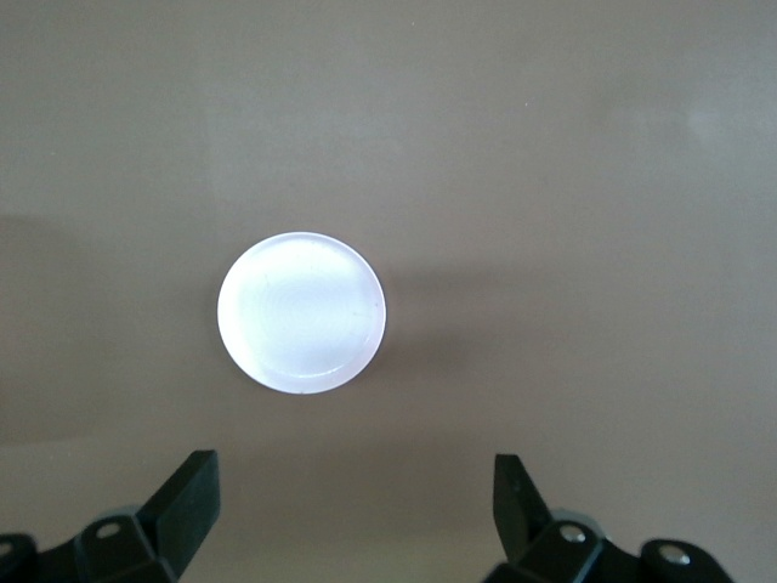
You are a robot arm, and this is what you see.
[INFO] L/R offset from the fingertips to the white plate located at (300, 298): 8.9 centimetres left.
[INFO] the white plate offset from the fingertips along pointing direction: 37.7 centimetres.
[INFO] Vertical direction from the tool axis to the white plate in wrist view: Up.
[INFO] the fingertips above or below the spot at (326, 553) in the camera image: Above.
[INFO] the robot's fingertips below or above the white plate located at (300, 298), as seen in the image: Below.
